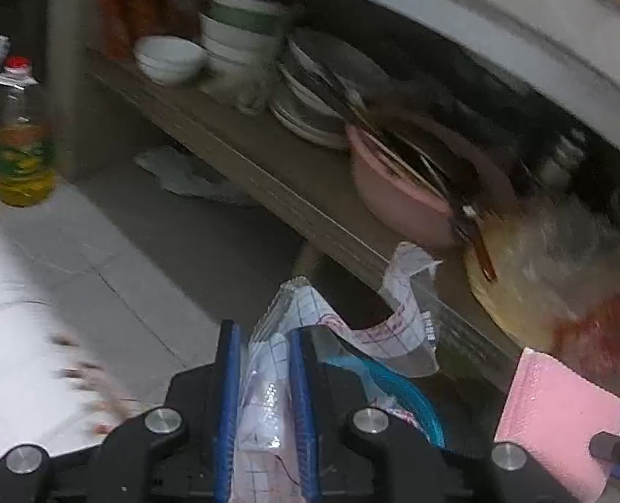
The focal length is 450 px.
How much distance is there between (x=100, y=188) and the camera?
3.257 feet

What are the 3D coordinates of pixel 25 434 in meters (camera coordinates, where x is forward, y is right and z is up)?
(0.199, -0.155, -0.105)

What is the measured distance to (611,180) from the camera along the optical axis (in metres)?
0.68

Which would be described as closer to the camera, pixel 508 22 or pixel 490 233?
pixel 508 22

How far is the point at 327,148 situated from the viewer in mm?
724

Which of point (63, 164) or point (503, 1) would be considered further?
point (63, 164)

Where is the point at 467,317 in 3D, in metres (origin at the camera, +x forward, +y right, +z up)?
(0.555, 0.205, -0.086)

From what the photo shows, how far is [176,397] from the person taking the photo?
87 mm

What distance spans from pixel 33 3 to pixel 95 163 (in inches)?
23.43

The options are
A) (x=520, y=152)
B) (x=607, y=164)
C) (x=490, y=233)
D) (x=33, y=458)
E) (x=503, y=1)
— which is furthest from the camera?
(x=520, y=152)

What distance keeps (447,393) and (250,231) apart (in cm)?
57.3

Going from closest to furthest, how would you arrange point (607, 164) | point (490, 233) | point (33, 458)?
point (33, 458) → point (490, 233) → point (607, 164)

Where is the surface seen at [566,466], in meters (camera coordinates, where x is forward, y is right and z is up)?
(0.234, 0.171, -0.140)

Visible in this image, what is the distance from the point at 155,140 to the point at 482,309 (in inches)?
35.72

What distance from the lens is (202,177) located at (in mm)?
1078

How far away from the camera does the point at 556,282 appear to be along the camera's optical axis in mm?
507

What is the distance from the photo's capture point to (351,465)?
76 mm

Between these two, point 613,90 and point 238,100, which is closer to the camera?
point 613,90

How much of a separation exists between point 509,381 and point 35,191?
98.9 centimetres

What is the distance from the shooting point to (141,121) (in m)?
1.02

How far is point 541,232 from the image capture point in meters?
0.50

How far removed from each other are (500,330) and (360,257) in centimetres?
21.5

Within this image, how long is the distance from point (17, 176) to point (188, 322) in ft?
1.63
